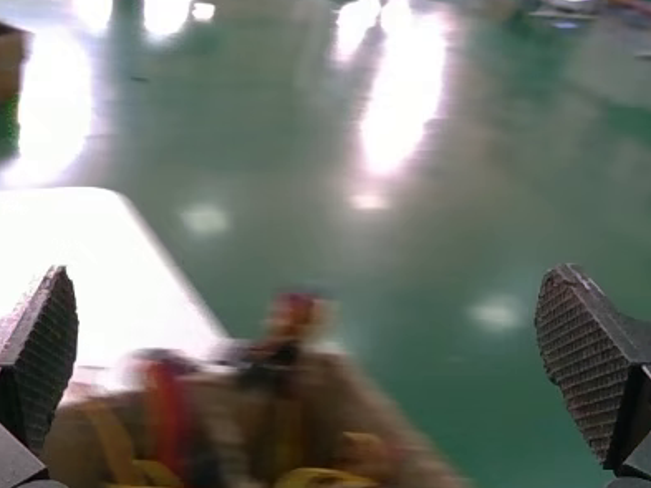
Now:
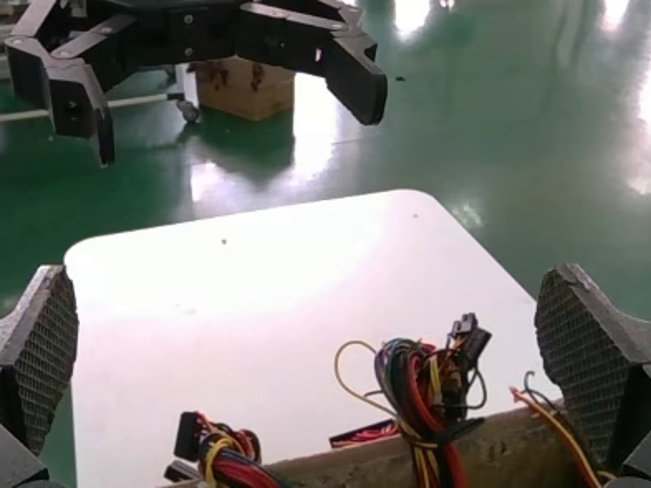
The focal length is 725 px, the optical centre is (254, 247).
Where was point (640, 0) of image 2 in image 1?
[367, 37]
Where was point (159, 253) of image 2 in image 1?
out of view
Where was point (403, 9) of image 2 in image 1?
[154, 11]
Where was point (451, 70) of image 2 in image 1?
[192, 77]
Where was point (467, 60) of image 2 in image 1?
[208, 70]
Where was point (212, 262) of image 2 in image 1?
out of view
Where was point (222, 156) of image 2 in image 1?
out of view
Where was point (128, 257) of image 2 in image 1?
out of view
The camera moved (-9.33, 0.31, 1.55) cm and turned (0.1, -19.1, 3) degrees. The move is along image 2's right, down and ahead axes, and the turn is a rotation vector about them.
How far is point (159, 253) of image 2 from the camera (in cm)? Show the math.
In image 1: out of view, so can't triangulate
Estimated depth ≈ 93.2 cm
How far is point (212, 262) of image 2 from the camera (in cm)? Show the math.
In image 1: out of view, so can't triangulate
Estimated depth ≈ 91.5 cm
